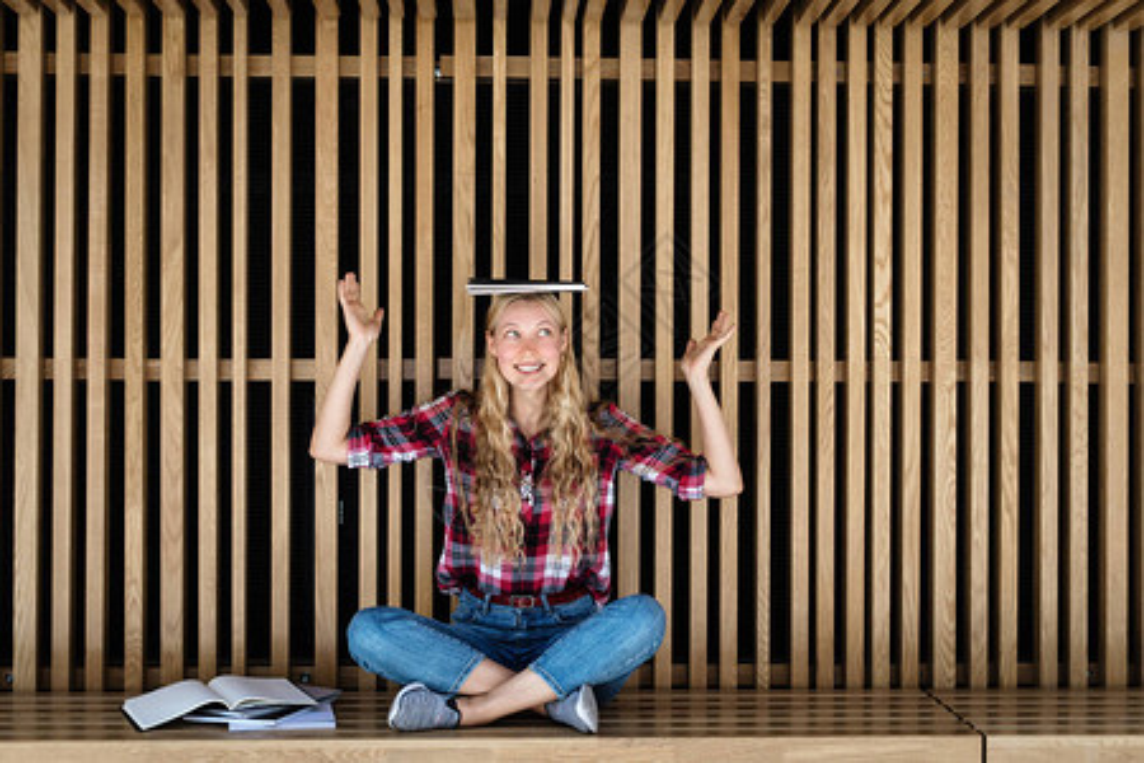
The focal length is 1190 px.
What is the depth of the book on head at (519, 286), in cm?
326.6
